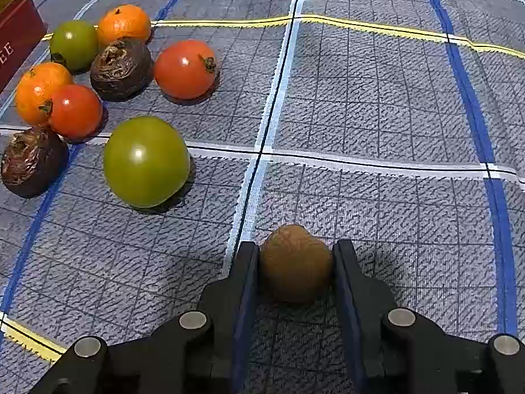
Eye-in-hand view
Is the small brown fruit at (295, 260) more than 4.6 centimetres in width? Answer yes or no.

No

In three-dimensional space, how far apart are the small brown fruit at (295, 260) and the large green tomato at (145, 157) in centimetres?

Approximately 6.5 centimetres

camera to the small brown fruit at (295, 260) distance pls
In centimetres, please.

Approximately 10.7 centimetres

